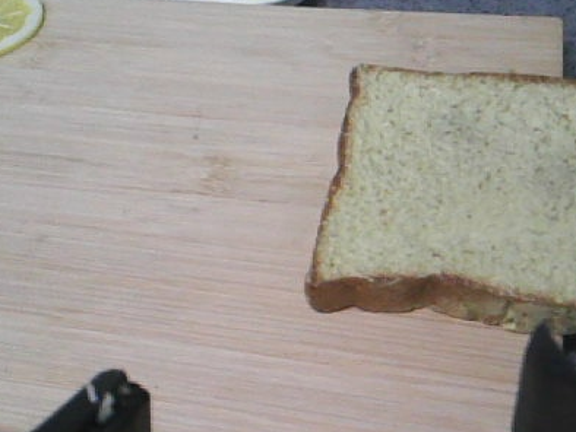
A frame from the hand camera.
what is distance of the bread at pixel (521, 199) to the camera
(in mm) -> roughly 260 millimetres
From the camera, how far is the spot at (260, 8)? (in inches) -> roughly 14.8 inches
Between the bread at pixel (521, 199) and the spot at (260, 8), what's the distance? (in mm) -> roughly 183 millimetres
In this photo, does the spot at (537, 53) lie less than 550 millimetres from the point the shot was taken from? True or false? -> true
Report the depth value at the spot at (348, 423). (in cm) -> roughly 23.7 centimetres
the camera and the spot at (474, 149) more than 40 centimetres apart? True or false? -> false
